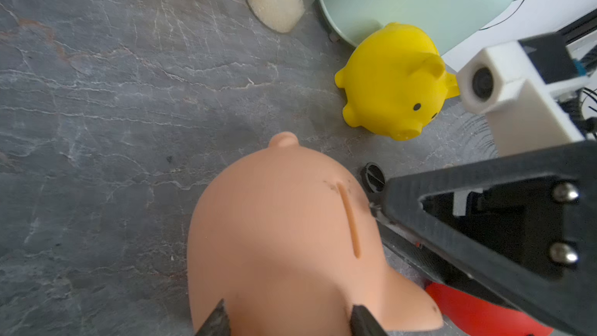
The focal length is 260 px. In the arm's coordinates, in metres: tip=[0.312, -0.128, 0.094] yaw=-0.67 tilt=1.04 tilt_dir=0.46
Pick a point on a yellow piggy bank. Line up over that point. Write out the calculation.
Yellow piggy bank: pixel (394, 81)
Going straight down, the gripper lands at: (288, 314)
Gap right in the image ~ 0.140 m
Gap up in the image ~ 0.185 m
Image right, in the arm's axes = (cos(yaw), sin(yaw)) = (cos(-0.67), sin(-0.67)) = (0.784, -0.621)
Image up, in the arm's axes = (-sin(yaw), cos(yaw)) = (0.621, 0.784)
Move = gap right * image right + gap up * image up = 0.140 * (0.784, -0.621) + 0.185 * (0.621, 0.784) = (0.225, 0.058) m
Goal = tip + move = (0.312, -0.128) + (0.225, 0.058) = (0.537, -0.070) m
Length of the move = sqrt(0.225**2 + 0.058**2) = 0.232 m
Already lined up (within 0.02 m)? 0.232 >= 0.02, so no
